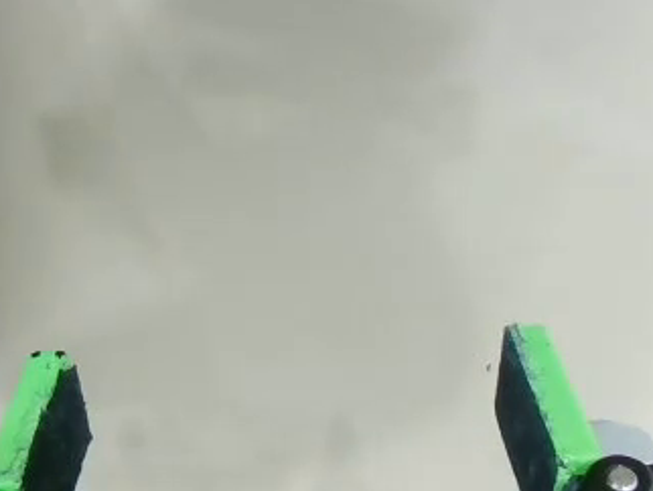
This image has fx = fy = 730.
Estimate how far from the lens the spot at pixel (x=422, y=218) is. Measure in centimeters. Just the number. 28.8
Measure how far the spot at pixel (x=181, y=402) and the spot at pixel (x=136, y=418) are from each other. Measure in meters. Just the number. 0.024
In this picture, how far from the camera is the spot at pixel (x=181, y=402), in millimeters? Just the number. 318
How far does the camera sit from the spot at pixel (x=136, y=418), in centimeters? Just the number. 32.1
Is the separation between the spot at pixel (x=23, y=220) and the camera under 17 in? Yes.
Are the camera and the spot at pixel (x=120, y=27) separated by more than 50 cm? No.
